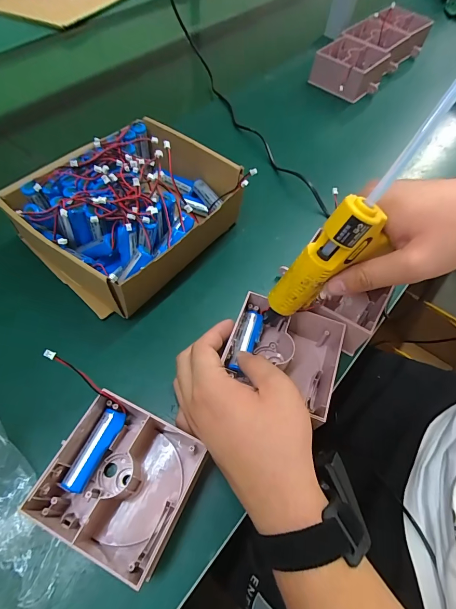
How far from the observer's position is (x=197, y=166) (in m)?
0.433

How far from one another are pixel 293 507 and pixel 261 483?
0.079ft

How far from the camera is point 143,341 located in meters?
0.351

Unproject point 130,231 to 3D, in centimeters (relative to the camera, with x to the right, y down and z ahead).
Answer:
(-9.9, -7.3, 33.5)

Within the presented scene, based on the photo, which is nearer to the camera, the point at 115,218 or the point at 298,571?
the point at 298,571

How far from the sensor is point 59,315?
35.2cm

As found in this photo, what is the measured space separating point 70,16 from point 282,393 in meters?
0.904

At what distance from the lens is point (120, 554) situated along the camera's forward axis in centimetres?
24.2

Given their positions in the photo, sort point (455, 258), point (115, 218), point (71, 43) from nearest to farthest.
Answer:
point (455, 258) < point (115, 218) < point (71, 43)

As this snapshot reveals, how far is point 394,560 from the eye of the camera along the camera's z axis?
35.9 cm

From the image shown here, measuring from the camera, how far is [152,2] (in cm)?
78.0

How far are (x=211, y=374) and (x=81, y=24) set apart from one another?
84.5 centimetres

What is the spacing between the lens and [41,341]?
1.103 feet

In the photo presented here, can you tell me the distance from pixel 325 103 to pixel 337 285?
20.15 inches

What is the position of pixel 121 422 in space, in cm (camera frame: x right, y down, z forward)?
(-9.3, 10.3, 28.0)

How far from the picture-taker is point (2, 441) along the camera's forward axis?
0.264 metres

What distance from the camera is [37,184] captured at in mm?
351

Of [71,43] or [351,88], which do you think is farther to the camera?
[71,43]

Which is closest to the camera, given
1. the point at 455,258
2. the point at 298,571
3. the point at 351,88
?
the point at 298,571

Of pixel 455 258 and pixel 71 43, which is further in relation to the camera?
pixel 71 43

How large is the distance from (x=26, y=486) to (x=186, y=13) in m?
1.150

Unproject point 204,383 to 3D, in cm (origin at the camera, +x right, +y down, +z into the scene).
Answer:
(-1.8, 6.0, 24.8)

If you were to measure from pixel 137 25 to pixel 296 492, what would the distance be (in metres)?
0.983
